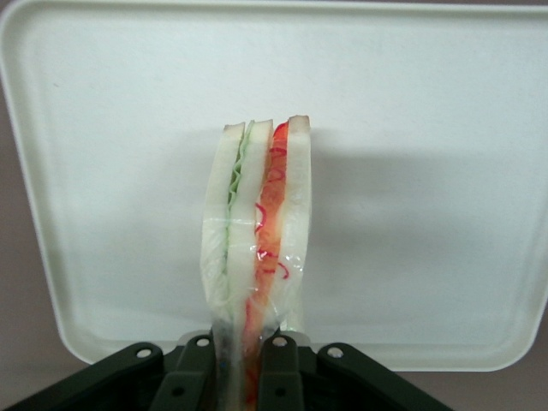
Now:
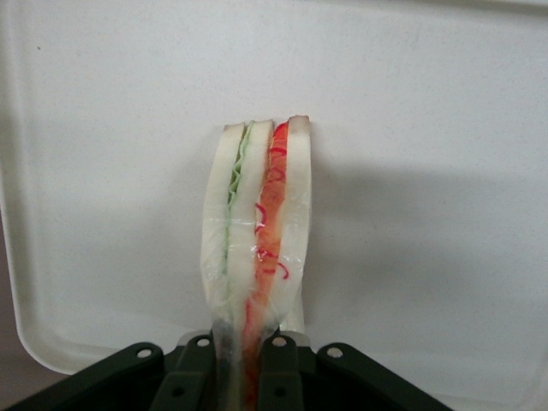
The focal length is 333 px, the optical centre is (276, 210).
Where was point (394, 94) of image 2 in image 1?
[367, 93]
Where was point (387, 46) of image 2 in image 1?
[357, 53]
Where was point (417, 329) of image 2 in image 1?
[409, 290]
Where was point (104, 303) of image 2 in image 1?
[135, 301]
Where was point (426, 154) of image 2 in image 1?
[400, 141]
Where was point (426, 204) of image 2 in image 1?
[405, 183]
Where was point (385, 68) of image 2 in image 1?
[358, 72]
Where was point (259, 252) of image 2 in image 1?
moved
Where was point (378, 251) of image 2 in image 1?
[369, 228]
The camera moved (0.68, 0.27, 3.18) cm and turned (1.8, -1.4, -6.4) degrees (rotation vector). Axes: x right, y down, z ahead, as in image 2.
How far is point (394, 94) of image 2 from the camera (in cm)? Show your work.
In image 1: (367, 93)
Lens distortion: small
With the camera's turn undone = (367, 93) rotated by (-1.8, 1.4, 6.4) degrees = (387, 115)
Disparity in y = 115 − 94 = 21 px
Pixels from centre = 115 − 210 = -95 px
Depth = (focal length × move down − pixels from centre × move ahead) ÷ disparity = (333 × 0.27 − (-95) × 3.18) ÷ 21 = (89.91 − (-302.1)) ÷ 21 = 392.01 ÷ 21 = 18.7 cm
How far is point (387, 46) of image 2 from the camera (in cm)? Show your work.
In image 1: (357, 53)
Lens distortion: small
With the camera's turn undone = (357, 53) rotated by (-1.8, 1.4, 6.4) degrees = (381, 75)
Disparity in y = 75 − 46 = 29 px
Pixels from centre = 75 − 210 = -135 px
Depth = (focal length × move down − pixels from centre × move ahead) ÷ disparity = (333 × 0.27 − (-135) × 3.18) ÷ 29 = (89.91 − (-429.3)) ÷ 29 = 519.21 ÷ 29 = 17.9 cm
